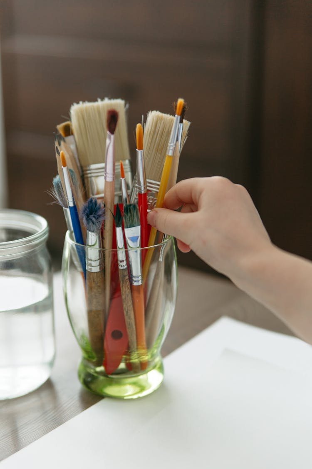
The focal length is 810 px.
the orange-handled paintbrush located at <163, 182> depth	22.9 inches
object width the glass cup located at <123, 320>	3.0 inches
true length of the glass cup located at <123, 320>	4.3 inches
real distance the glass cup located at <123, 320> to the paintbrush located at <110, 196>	3.6 inches
